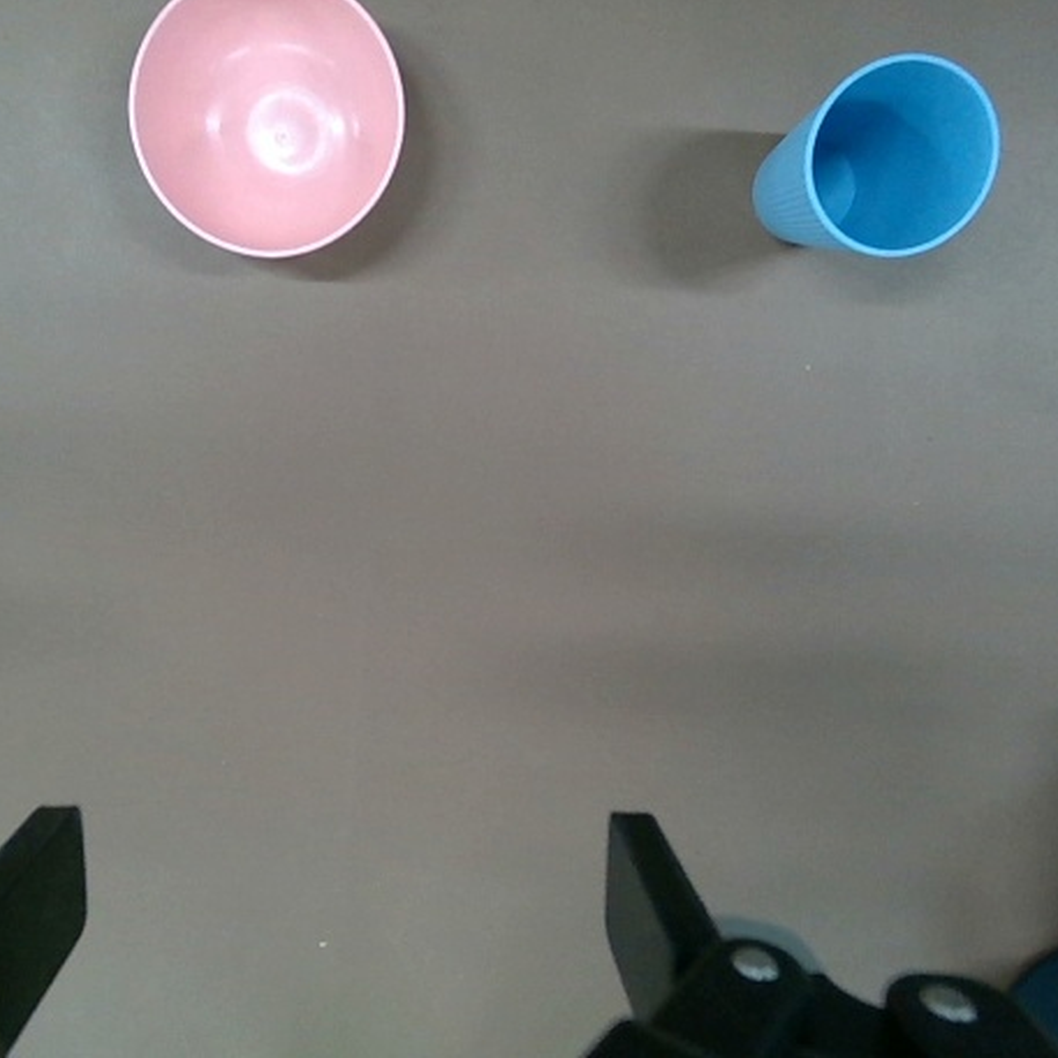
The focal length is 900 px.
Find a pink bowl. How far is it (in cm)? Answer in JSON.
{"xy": [265, 84], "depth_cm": 46.9}
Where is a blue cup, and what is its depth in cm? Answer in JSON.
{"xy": [887, 167], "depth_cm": 44.9}
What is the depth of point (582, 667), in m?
0.55
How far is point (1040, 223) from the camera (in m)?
0.49
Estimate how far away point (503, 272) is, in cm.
49.9
